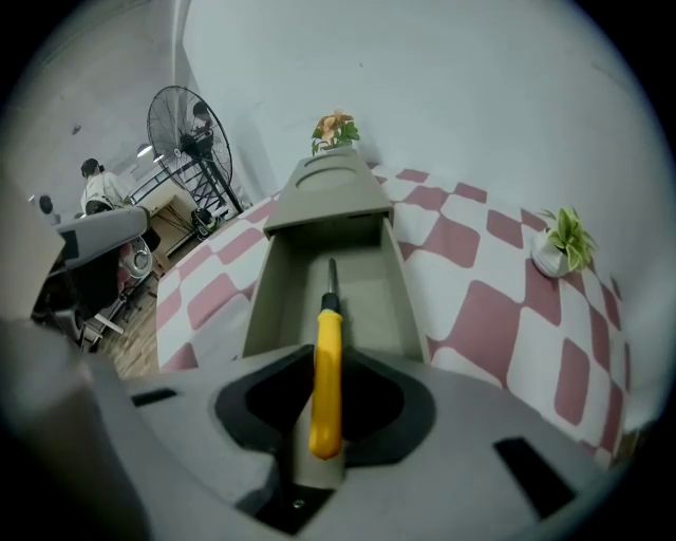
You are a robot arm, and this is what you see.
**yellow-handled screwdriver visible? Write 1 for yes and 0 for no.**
1

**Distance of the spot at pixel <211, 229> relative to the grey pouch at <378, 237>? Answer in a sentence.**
This image doesn't seem to have a grey pouch in it.

